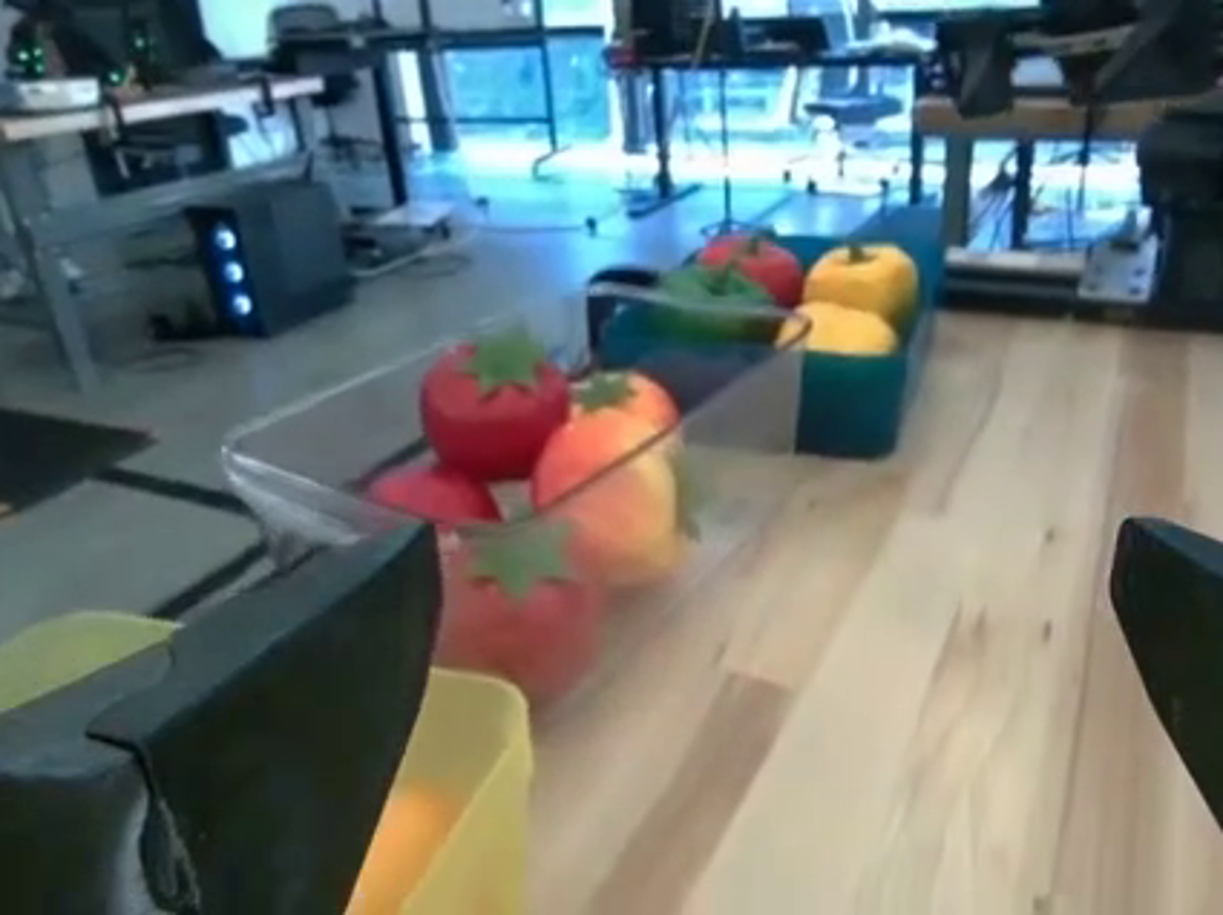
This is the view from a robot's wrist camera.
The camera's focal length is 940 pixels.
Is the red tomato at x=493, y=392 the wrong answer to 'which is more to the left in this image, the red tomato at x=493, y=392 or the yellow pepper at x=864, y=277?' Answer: no
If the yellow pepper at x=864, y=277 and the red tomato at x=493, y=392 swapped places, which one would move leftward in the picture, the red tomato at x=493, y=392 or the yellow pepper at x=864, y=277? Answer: the yellow pepper
